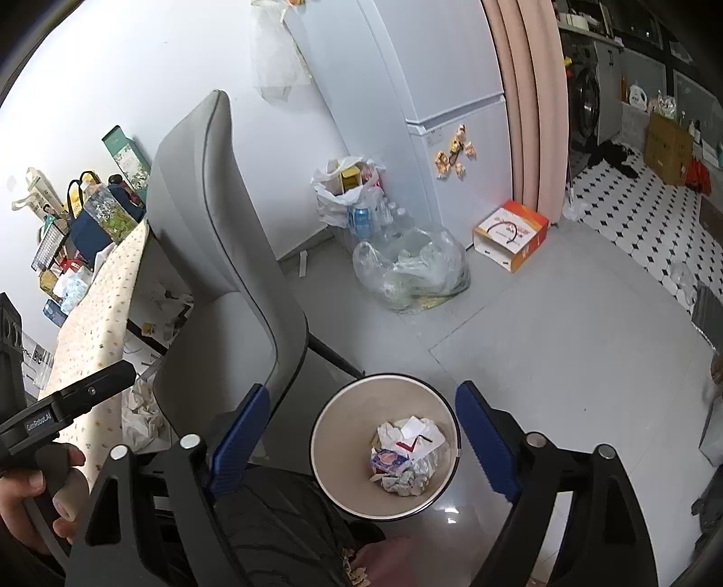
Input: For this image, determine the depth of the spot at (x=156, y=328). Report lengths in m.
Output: 1.071 m
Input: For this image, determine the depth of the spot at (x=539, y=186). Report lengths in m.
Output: 0.842 m
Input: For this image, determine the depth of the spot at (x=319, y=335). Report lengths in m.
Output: 1.065 m
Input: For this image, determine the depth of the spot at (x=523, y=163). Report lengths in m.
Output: 0.823 m
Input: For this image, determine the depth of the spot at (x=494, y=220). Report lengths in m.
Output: 0.954 m
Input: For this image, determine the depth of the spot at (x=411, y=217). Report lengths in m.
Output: 1.012 m
